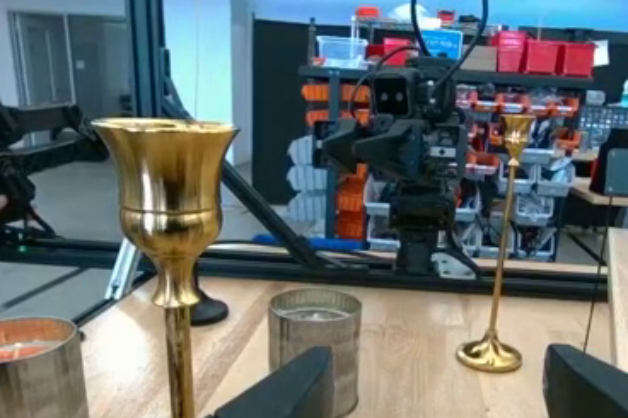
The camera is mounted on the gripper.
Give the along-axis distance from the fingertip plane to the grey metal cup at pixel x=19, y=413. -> 19.5cm or so.
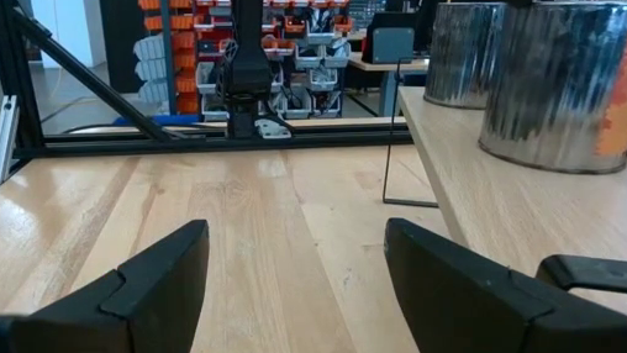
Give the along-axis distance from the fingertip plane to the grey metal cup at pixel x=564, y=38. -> 11.8cm or so.
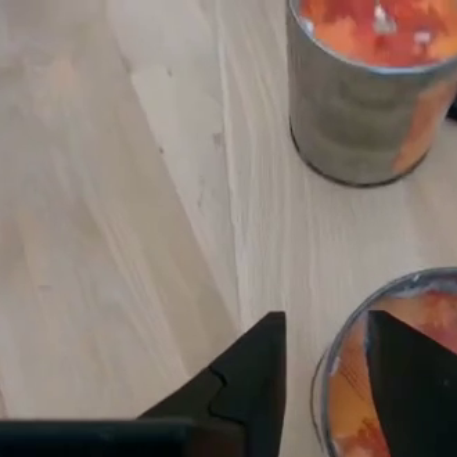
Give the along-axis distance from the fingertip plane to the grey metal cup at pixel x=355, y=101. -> 7.9cm or so.
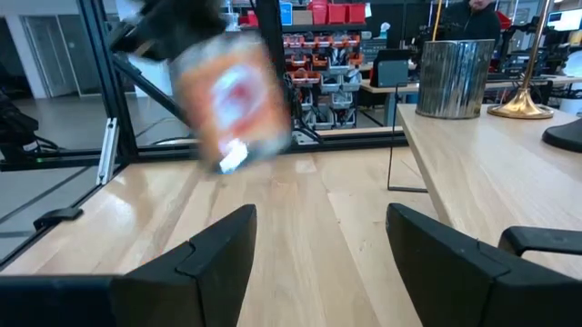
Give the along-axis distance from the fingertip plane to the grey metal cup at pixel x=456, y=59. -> 25.7cm or so.
